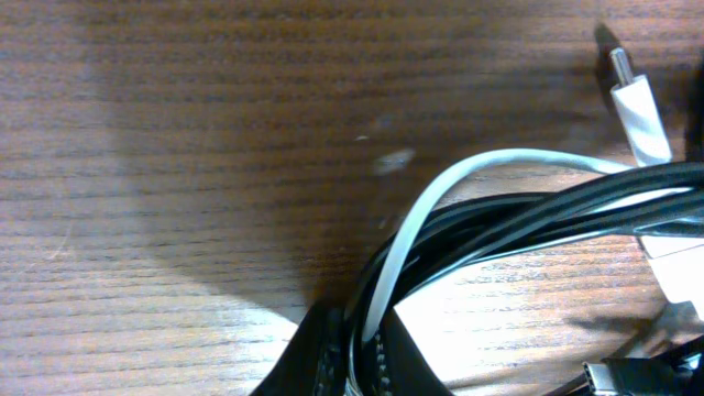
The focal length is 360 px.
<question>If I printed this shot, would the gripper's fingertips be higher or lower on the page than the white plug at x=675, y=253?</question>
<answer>lower</answer>
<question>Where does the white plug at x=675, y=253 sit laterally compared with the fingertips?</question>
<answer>right 8.5 cm</answer>
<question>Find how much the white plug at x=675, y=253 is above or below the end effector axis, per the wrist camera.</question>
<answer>up 1.9 cm</answer>
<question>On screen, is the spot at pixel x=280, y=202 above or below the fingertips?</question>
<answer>above</answer>
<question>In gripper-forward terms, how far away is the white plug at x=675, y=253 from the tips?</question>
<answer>about 0.6 cm</answer>
